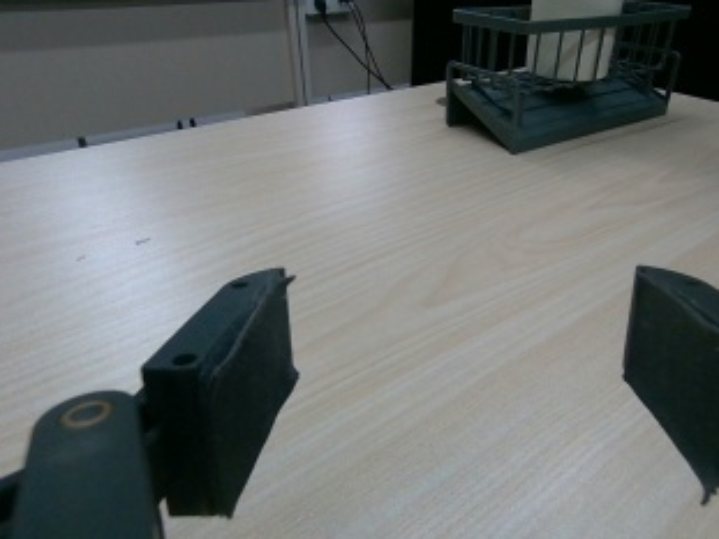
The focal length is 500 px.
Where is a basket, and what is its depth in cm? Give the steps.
Location: (537, 109)
Endpoints: (566, 20), (572, 138)
Apparent size = sqrt((572 - 566)^2 + (138 - 20)^2) = 118 px
True size: about 10.6 cm
Depth = focal length * true size / apparent size = 500 * 10.6 / 118 = 44.9 cm
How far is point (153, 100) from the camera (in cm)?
148.0
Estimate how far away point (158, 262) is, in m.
0.281
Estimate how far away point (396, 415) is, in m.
0.194
